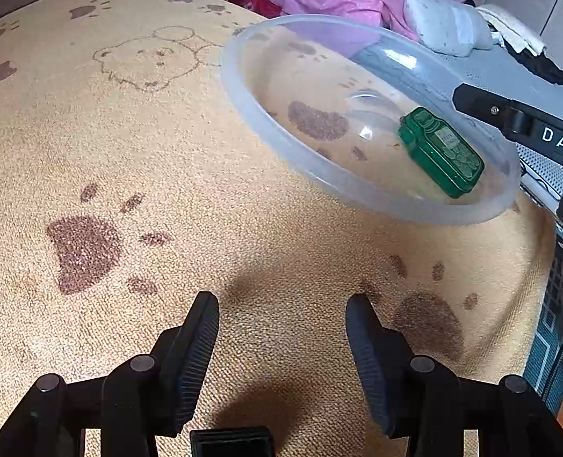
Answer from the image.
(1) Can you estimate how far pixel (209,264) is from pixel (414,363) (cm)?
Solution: Looks like 10.1 cm.
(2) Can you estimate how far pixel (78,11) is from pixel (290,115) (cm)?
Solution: Looks like 31.4 cm.
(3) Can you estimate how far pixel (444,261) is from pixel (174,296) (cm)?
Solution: Looks like 14.4 cm.
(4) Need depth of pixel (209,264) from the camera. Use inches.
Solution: 5.8 in or so.
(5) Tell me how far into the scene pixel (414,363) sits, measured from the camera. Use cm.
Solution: About 7.5 cm.
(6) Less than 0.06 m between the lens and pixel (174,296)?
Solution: no
